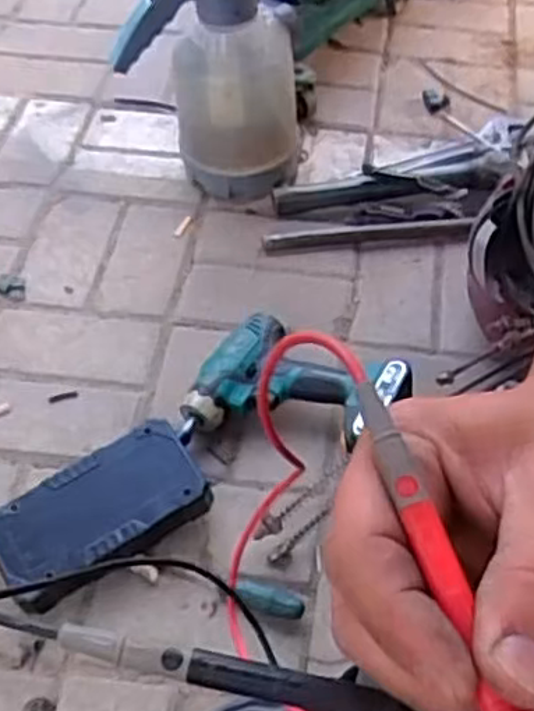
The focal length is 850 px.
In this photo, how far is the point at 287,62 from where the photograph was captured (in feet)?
3.39

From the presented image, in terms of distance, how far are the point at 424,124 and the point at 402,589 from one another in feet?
3.54

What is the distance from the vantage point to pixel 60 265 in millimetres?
1019

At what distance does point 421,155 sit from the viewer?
114.2 cm

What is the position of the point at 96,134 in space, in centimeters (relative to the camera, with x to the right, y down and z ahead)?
(-23.2, -30.2, 118.6)

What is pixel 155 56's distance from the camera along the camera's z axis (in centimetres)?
118.6

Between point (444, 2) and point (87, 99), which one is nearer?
point (87, 99)

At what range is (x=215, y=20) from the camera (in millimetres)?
948

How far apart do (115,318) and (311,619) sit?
414 mm

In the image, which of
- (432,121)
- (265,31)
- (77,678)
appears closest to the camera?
(77,678)

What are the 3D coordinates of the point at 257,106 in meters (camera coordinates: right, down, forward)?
(-0.011, -0.294, 1.021)

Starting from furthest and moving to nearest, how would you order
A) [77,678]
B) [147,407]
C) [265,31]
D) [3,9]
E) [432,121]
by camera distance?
1. [3,9]
2. [432,121]
3. [265,31]
4. [147,407]
5. [77,678]

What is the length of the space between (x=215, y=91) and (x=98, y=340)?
0.31 m

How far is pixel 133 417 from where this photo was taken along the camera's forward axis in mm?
888

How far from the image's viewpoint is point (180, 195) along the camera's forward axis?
3.609 ft

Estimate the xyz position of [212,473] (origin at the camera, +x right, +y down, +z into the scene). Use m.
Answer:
(-0.054, 0.117, 0.843)

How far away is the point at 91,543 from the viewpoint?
29.72 inches

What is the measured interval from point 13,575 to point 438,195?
0.67 metres

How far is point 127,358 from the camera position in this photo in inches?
36.71

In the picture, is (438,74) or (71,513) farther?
(438,74)

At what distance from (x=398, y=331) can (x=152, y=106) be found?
0.52 m

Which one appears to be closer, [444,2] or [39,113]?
[39,113]
